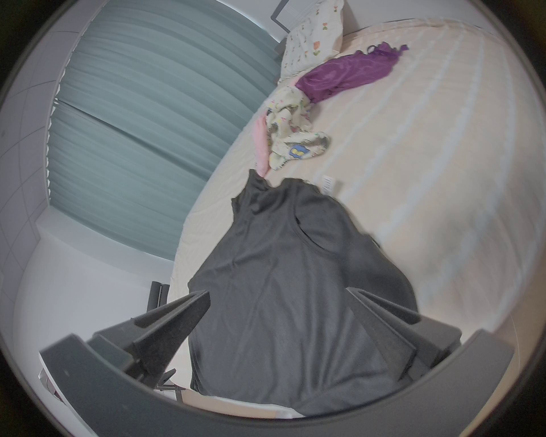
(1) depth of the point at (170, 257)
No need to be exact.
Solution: About 87 in.
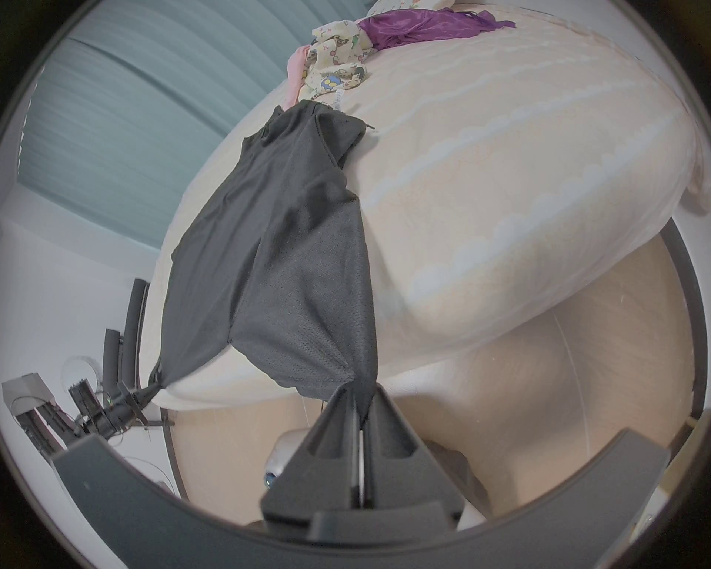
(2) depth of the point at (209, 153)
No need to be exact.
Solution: About 45 in.
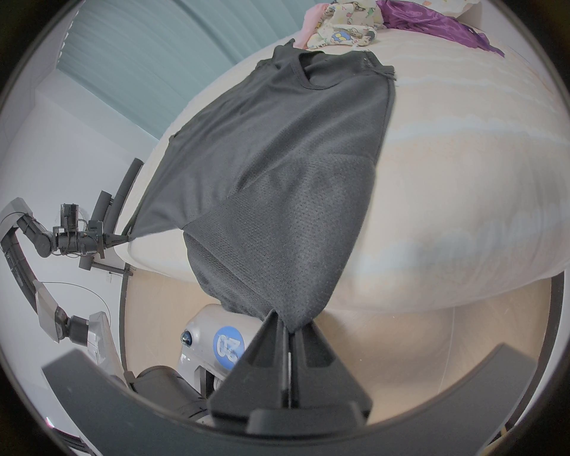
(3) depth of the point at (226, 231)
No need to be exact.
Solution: About 4 in.
